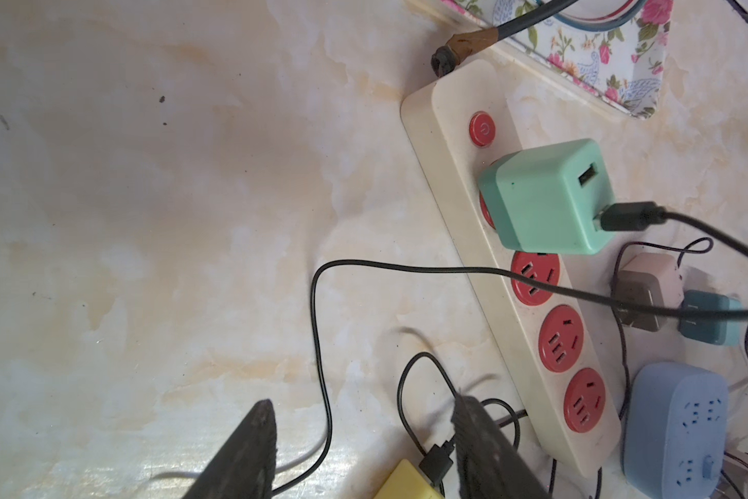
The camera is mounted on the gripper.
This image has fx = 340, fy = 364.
- To approach the teal plug adapter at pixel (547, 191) from its side facing toward the gripper, should you come in from the left or right, in the camera's view?
- Left.
- Which way should the teal plug adapter slide to reach the farther side edge of the photo, left or right?
- Left.
